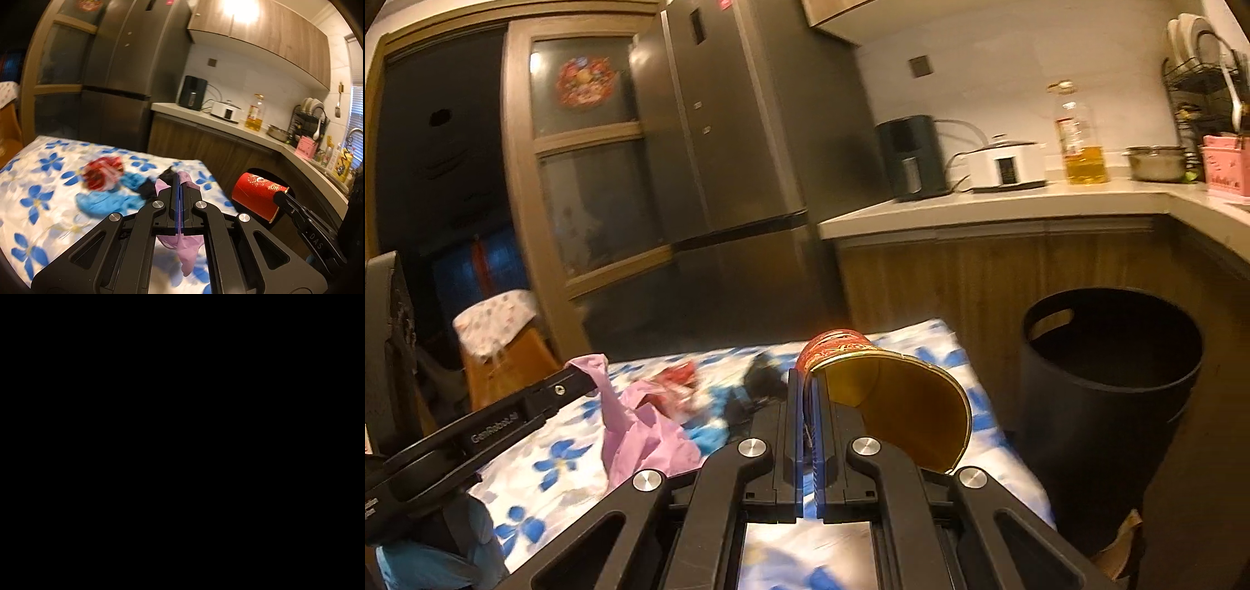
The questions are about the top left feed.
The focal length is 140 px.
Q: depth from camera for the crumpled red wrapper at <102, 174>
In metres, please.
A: 0.258 metres.
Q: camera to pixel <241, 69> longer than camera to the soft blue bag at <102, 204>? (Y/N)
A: Y.
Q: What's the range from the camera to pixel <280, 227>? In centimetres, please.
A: 49.0 centimetres.
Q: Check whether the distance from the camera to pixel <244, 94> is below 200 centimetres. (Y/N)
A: Y.
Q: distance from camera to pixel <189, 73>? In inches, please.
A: 52.2 inches.
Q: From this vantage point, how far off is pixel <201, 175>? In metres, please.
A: 0.502 metres.
